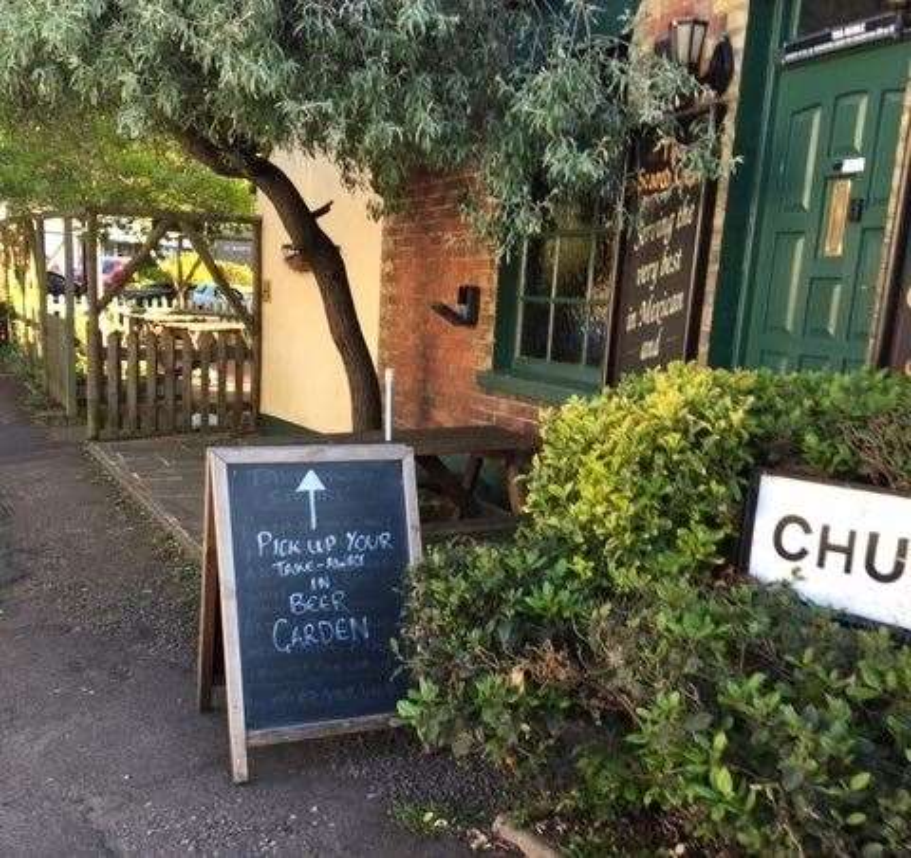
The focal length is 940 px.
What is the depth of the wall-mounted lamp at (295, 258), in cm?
869.9
